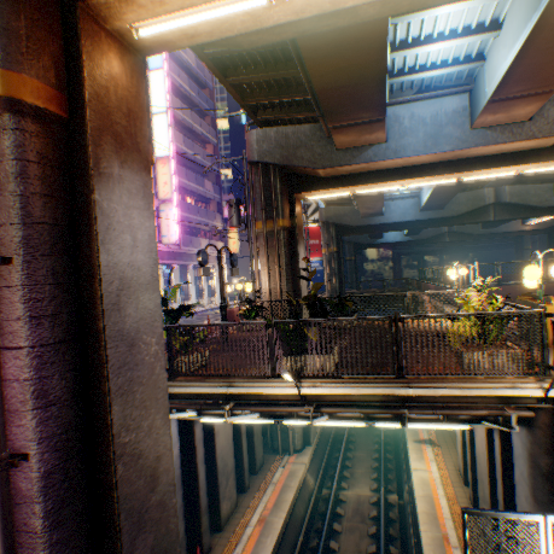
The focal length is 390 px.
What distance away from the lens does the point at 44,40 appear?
5306 mm

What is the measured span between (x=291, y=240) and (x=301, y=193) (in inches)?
92.0

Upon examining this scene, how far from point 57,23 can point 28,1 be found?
1.44 ft

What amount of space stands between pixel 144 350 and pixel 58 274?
6.01 feet

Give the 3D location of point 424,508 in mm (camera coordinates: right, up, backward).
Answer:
(5147, -8115, -13255)

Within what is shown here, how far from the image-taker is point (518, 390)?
22.4 ft

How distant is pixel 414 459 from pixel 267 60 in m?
17.0

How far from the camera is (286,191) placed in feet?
61.8

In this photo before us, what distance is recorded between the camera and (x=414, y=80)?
1404 centimetres

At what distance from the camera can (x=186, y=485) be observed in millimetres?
11544

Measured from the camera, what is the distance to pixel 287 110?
16841mm

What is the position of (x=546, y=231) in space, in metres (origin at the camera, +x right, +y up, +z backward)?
(40.58, 6.79, -58.17)

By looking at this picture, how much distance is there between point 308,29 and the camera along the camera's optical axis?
750 centimetres

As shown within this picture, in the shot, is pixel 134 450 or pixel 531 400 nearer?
pixel 134 450

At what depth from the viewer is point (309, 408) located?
770 centimetres

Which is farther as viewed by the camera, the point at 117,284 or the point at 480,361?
the point at 480,361

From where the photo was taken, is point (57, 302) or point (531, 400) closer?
point (57, 302)

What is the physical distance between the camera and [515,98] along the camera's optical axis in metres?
13.2

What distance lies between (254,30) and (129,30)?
1975 millimetres

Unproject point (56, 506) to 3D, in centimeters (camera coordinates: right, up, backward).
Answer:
(-290, -302, -501)

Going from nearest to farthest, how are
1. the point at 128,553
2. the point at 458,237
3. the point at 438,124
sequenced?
the point at 128,553 < the point at 438,124 < the point at 458,237

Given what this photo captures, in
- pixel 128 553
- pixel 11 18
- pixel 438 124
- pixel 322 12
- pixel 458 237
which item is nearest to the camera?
pixel 11 18

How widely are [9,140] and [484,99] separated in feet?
46.9
